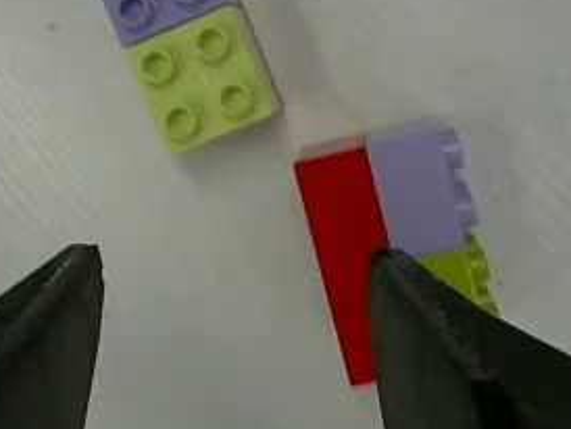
Looking through the camera, the spot at pixel (224, 357) is about 10.3 in away.
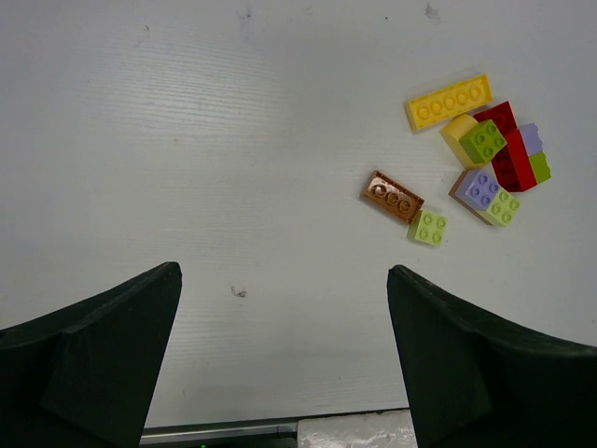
Looking through the camera, the spot at pixel (572, 392) is about 2.0 in away.
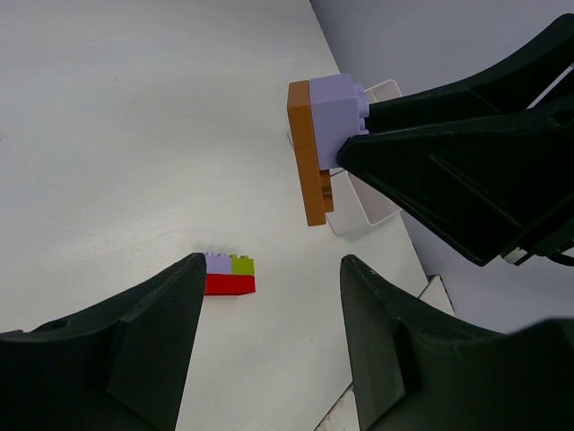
Looking through the camera, the spot at pixel (243, 55) is about 21.0 in away.
